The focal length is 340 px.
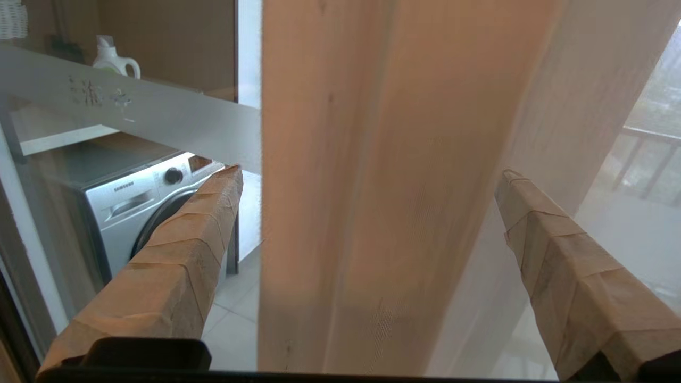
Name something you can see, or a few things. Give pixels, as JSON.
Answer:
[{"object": "detergent bottle", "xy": [114, 59]}]

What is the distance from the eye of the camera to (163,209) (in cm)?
118.6
